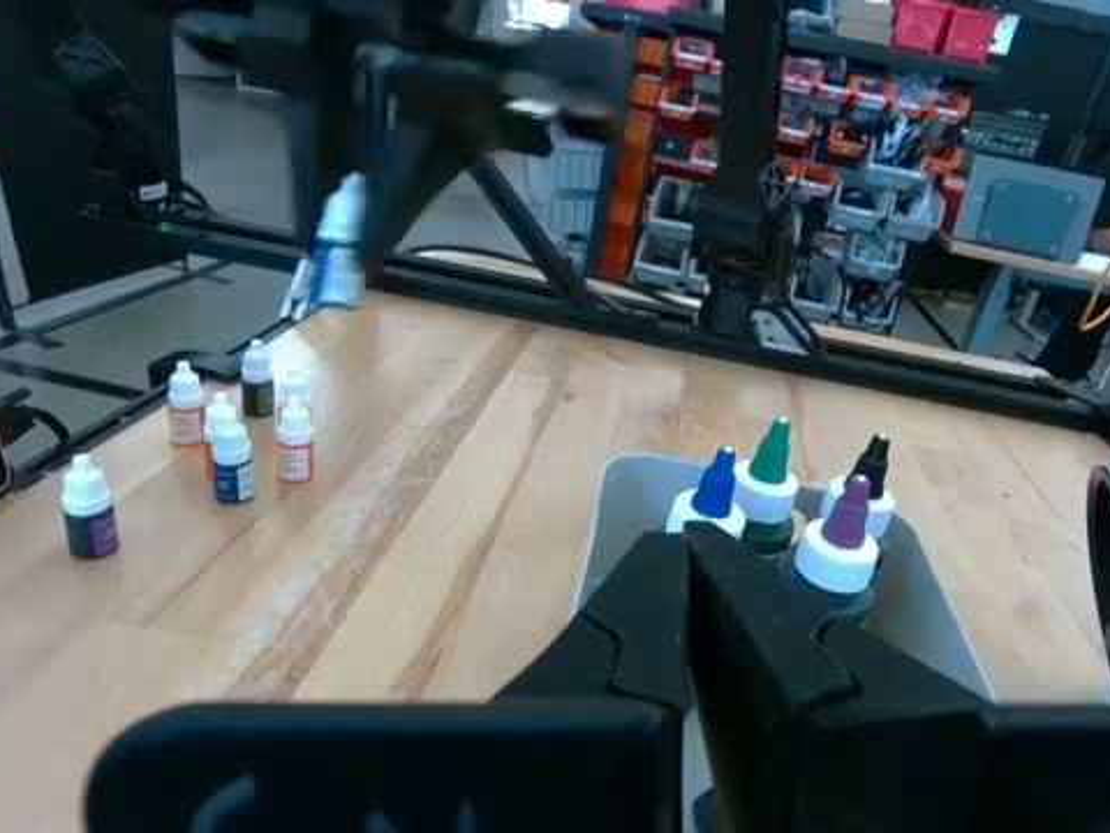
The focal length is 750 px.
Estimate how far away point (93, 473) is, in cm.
32.9
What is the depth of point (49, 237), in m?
2.40
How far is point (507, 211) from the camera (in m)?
0.68
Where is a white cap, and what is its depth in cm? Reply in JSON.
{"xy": [84, 482], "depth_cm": 32.5}
